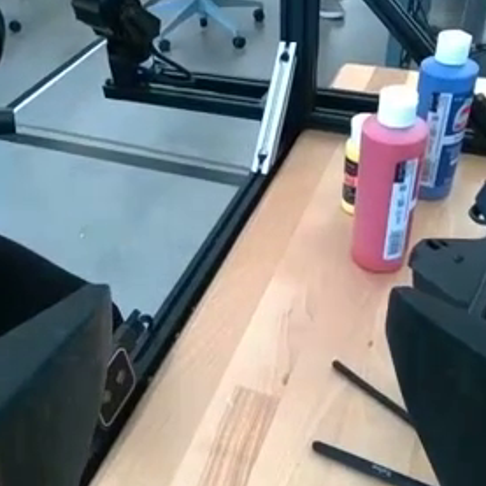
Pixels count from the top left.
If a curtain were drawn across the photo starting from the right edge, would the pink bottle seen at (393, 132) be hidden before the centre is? yes
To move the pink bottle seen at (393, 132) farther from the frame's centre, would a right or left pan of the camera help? left
